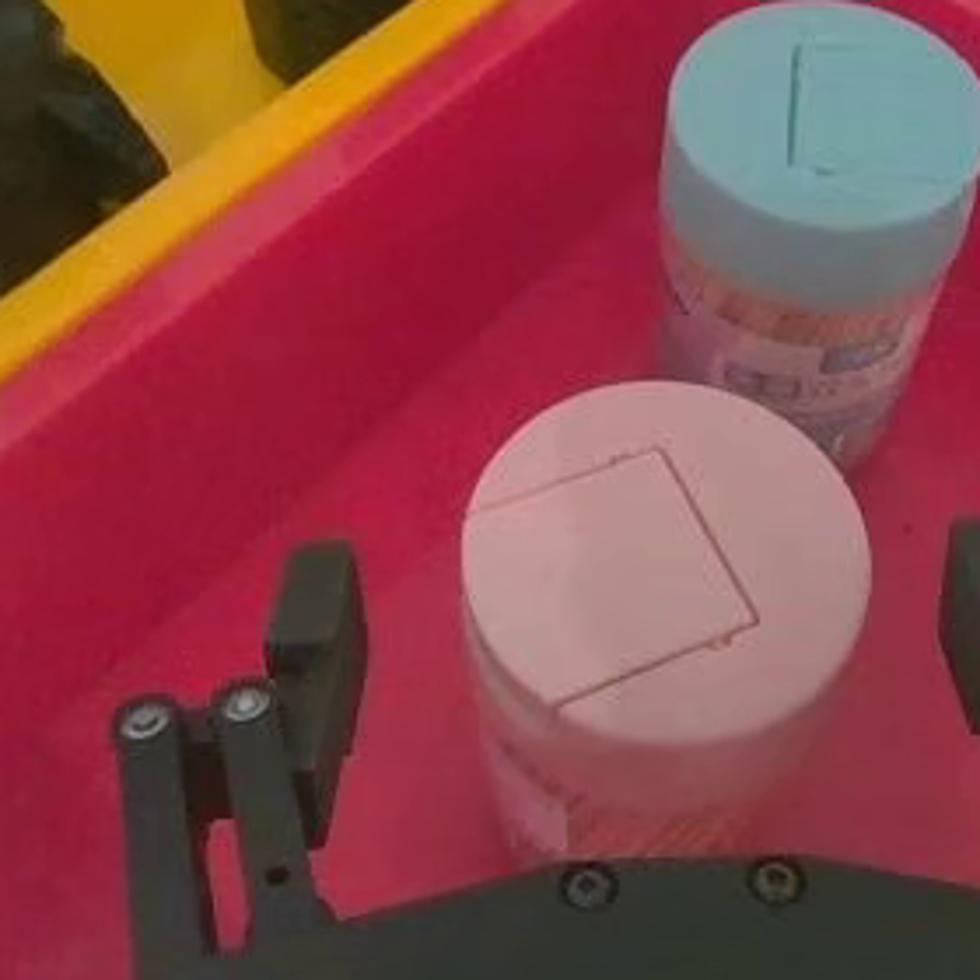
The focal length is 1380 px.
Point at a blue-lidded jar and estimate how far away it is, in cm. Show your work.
Pixel: (827, 145)
Edge pixels: (662, 149), (945, 272)
Size in the image = sqrt((945 - 662)^2 + (272 - 149)^2) = 309 px
Actual size ≈ 4.7 cm
Distance from the camera = focal length * actual size / size in the image = 1380 * 4.7 / 309 = 21.0 cm
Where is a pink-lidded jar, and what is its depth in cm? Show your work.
Pixel: (645, 701)
Edge pixels: (463, 628), (865, 599)
Size in the image = sqrt((865 - 463)^2 + (628 - 599)^2) = 403 px
Actual size ≈ 4.7 cm
Distance from the camera = focal length * actual size / size in the image = 1380 * 4.7 / 403 = 16.1 cm
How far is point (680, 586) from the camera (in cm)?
16.0
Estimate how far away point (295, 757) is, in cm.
14.4
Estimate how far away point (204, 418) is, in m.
0.219
